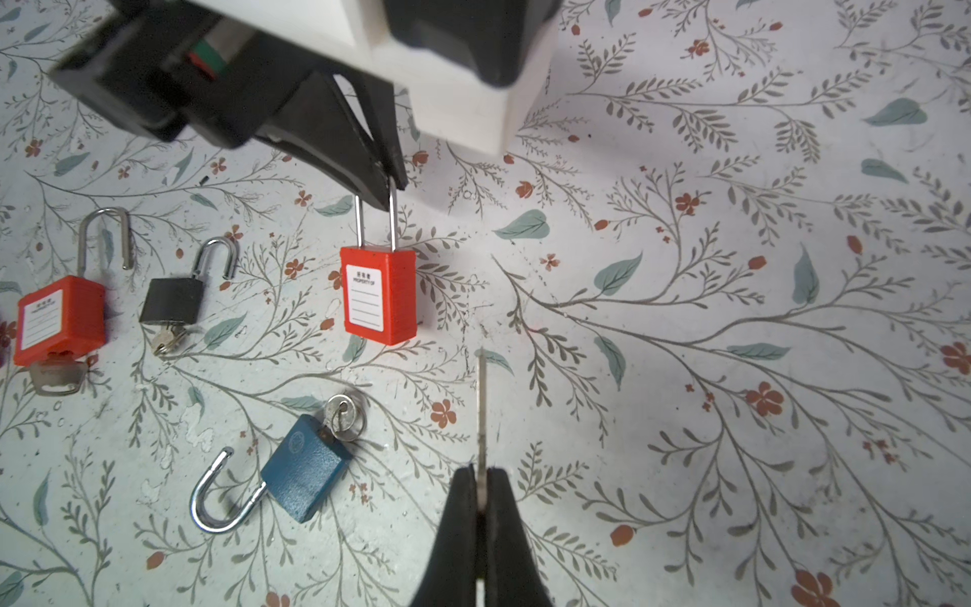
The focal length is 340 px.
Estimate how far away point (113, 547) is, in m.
0.192
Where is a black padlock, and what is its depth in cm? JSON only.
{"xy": [170, 299], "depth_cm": 21.9}
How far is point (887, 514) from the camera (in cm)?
15.0
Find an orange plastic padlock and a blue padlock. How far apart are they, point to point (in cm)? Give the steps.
Orange plastic padlock: pixel (380, 297), depth: about 17.1 cm
Blue padlock: pixel (304, 481), depth: about 17.3 cm
Gap across the image: about 9.7 cm
Depth gap = 17.3 - 17.1 = 0.2 cm
Total distance = sqrt(gap across the image^2 + depth gap^2) = sqrt(9.7^2 + 0.2^2) = 9.7 cm
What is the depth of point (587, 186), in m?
0.215
